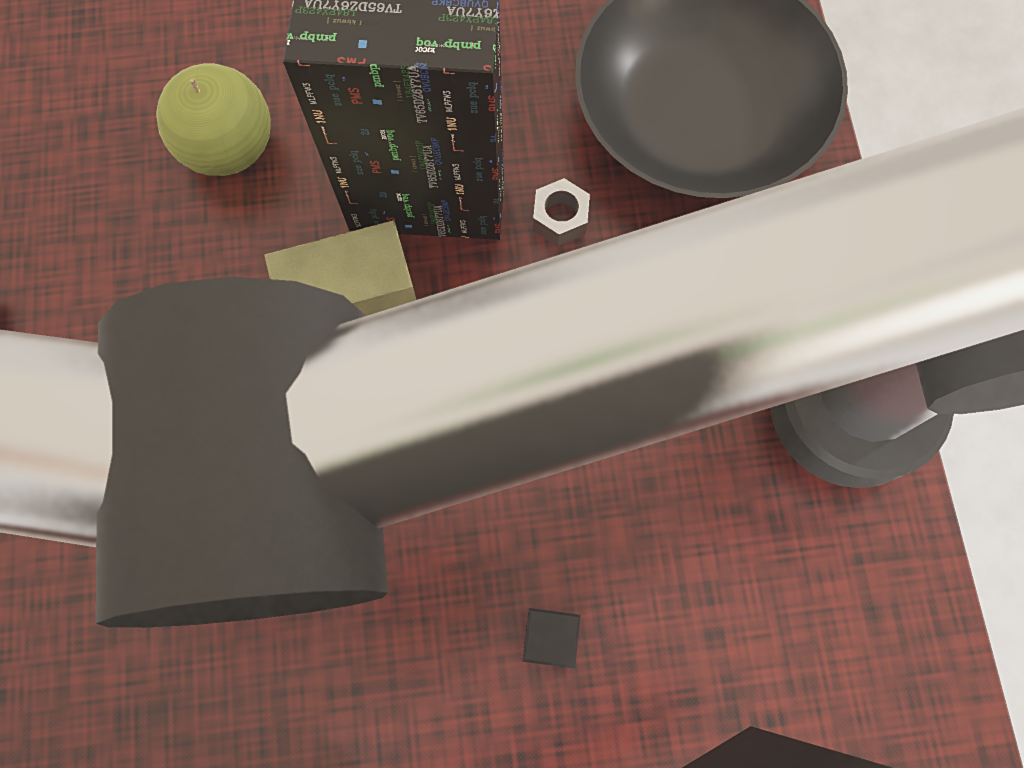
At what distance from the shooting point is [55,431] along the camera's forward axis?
0.721 feet

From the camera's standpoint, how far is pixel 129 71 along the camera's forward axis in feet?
1.948

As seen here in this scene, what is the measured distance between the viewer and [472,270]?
21.75 inches

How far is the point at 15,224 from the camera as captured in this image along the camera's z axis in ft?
1.846

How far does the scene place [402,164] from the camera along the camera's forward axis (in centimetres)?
47.8

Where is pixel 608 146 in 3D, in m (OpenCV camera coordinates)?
(0.056, -0.138, 0.534)

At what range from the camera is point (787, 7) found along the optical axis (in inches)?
22.38

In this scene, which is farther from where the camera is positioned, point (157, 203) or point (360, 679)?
point (157, 203)

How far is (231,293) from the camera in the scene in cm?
21.9

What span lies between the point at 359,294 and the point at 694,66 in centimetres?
26.9

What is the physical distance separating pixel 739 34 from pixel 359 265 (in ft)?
0.957

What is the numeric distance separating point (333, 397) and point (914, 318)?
0.137m

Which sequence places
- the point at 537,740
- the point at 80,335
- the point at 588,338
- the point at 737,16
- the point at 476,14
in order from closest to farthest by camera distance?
the point at 588,338, the point at 476,14, the point at 537,740, the point at 80,335, the point at 737,16

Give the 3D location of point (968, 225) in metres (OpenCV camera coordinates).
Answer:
(0.104, -0.036, 0.209)

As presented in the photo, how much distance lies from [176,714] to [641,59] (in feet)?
1.549

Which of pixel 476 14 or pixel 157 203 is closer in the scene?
pixel 476 14

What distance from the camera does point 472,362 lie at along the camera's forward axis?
0.214 m
